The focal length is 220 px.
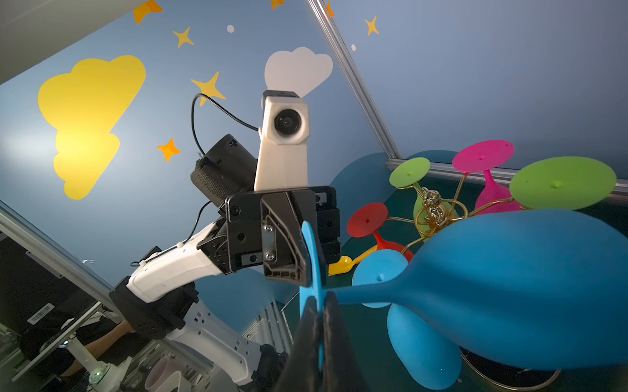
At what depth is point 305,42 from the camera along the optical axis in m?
0.772

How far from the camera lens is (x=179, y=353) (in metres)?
0.723

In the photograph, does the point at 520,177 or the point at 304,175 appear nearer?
the point at 304,175

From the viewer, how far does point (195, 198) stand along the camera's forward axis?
71.0 cm

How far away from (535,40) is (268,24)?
2.244 ft

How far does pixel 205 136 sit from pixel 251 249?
627mm

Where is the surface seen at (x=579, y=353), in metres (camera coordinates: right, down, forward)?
(0.105, 0.065, 0.089)

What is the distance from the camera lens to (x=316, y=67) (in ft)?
2.618

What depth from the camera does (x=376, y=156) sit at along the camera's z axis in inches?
37.39

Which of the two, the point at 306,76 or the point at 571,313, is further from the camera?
the point at 306,76

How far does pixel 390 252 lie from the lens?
28.9 cm

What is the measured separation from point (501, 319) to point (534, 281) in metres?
0.021

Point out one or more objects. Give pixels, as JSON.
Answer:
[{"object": "wine glass rack", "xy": [433, 210]}]

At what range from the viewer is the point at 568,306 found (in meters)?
0.091

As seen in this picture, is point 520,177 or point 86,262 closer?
point 520,177

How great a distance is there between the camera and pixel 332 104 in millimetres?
842

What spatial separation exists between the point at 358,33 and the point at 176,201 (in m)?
0.761

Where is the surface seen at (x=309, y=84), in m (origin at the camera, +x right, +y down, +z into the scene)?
(-0.023, -0.324, 0.798)
